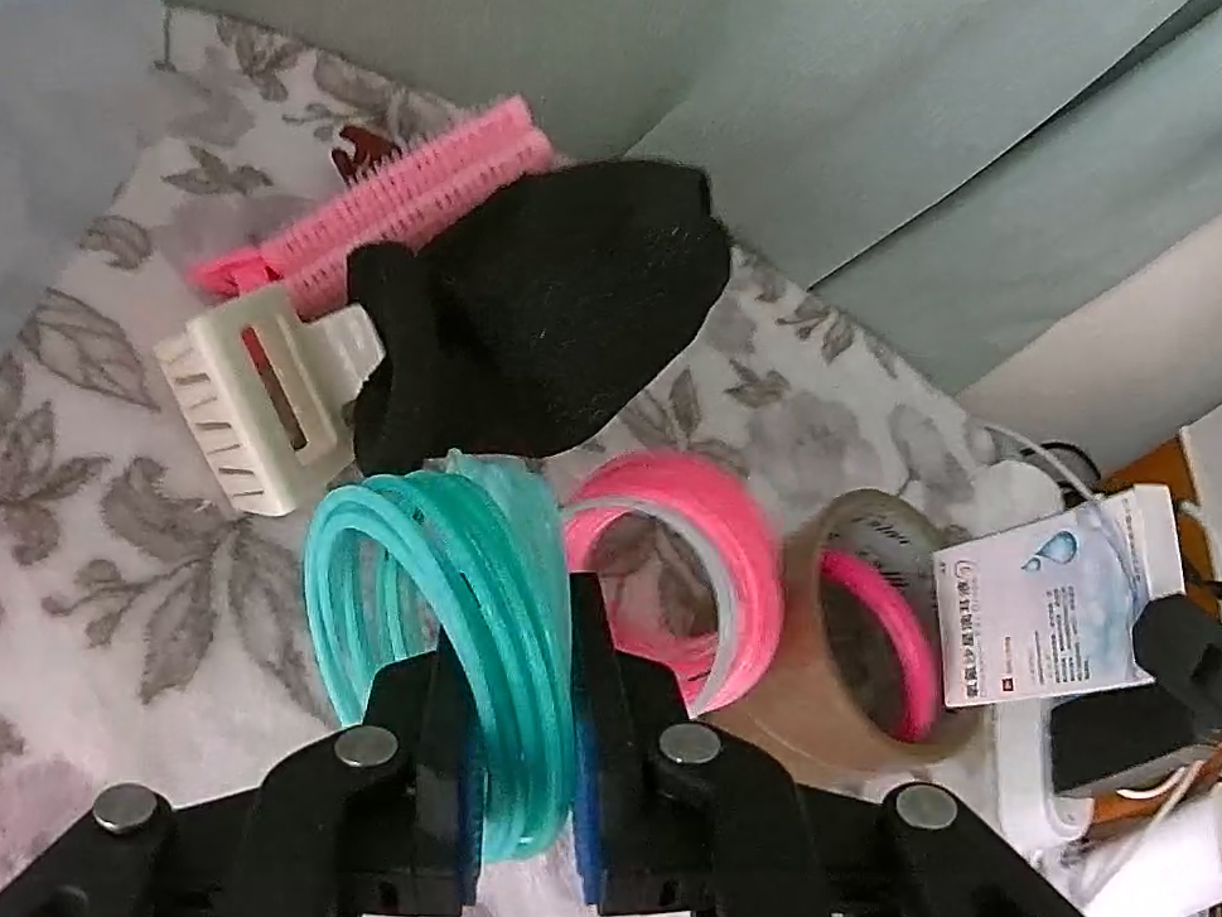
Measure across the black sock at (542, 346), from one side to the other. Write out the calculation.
Real size ≈ 6.8 cm
Edge pixels: (526, 174), (553, 454)
Apparent size = √((553 - 526)² + (454 - 174)²) = 281 px
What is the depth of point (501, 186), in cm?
19.6
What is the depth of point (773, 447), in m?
0.288
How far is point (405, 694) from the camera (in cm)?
9.1
